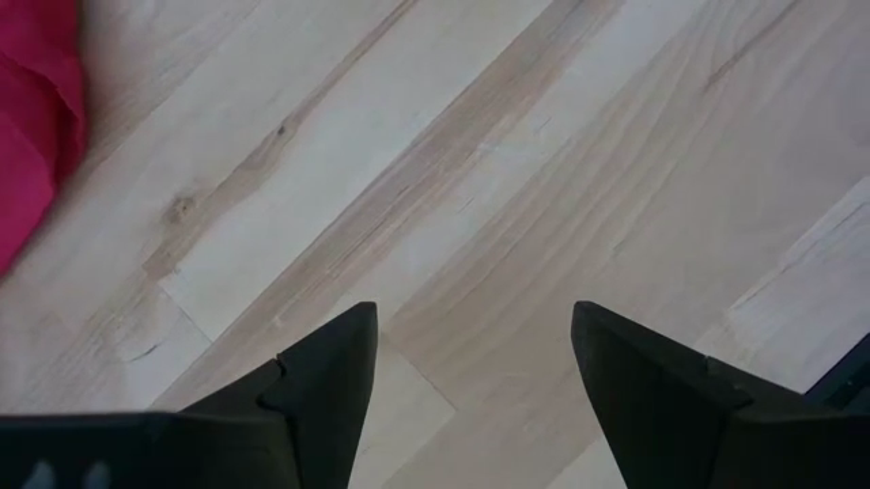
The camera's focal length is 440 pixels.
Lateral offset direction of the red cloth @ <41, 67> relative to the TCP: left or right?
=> I'd say left.
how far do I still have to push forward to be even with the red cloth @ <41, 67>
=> 88 millimeters.
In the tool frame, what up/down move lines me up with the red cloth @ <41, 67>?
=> Go 64 millimeters up.
